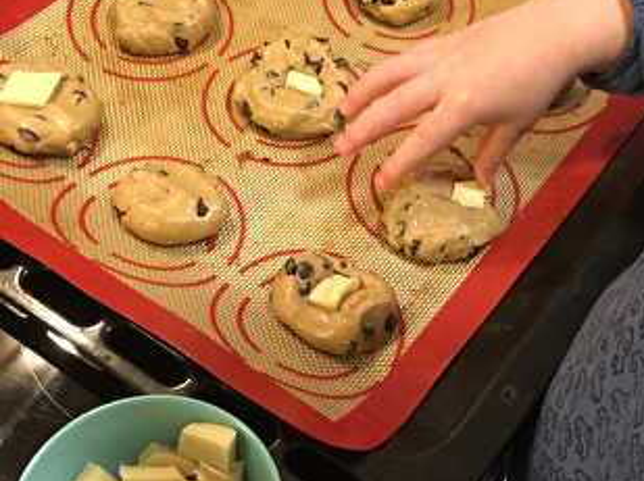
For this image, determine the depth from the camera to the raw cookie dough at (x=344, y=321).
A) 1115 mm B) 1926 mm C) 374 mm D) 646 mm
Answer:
D) 646 mm
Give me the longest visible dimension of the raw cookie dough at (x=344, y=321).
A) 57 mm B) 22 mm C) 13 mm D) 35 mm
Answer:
A) 57 mm
